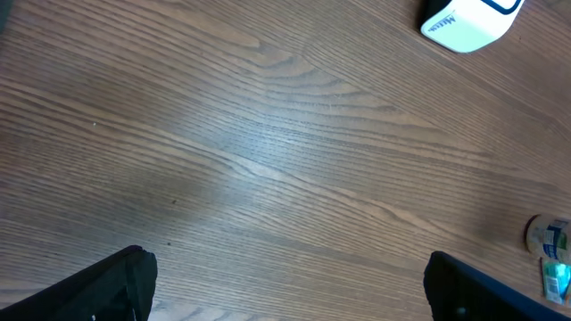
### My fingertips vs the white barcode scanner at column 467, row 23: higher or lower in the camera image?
Lower

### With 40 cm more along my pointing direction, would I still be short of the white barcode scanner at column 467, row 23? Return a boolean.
False

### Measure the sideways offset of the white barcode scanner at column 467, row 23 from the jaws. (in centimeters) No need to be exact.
Right: 21 cm

